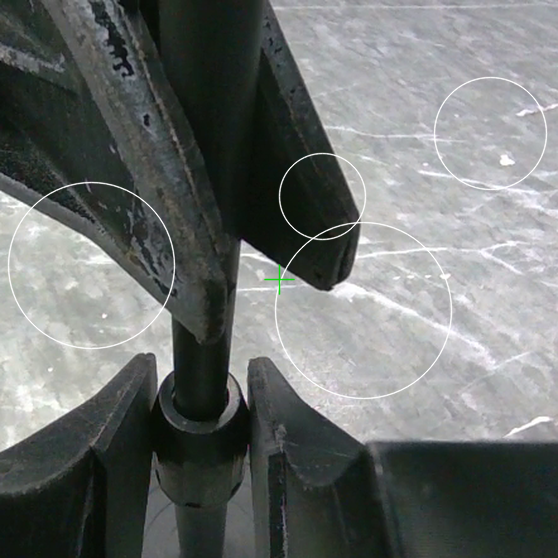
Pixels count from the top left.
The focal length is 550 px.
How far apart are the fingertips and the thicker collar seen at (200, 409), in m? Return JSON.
{"result_m": 0.031}

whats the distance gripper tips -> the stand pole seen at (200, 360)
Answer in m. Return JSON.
{"result_m": 0.042}

